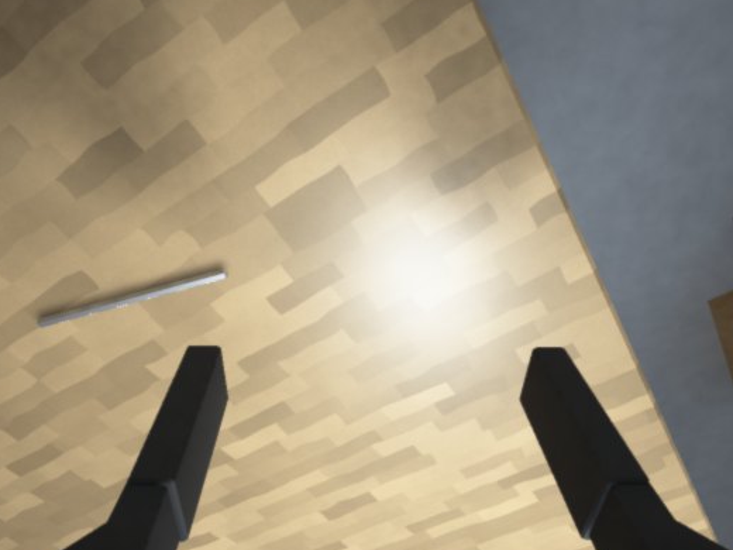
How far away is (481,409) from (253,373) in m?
0.100

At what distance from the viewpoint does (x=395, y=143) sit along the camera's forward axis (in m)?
0.142

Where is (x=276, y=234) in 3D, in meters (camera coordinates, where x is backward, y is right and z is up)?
(-0.157, -0.031, 0.014)

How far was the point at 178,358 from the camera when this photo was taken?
0.185 m

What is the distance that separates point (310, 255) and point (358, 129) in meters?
0.048

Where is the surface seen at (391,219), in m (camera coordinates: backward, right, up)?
(-0.156, 0.008, 0.019)

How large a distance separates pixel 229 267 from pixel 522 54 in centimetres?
101.0

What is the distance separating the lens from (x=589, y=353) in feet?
0.630

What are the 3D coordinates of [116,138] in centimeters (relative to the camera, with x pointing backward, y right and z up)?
(-13.7, -7.7, 4.2)

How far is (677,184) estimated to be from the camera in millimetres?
1152

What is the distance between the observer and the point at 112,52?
125mm

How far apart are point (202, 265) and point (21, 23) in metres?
0.085

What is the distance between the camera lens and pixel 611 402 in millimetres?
208

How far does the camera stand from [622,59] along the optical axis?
0.991m

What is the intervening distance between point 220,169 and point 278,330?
66 millimetres

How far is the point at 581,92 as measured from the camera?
1.024 metres

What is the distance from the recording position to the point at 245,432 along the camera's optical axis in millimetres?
210
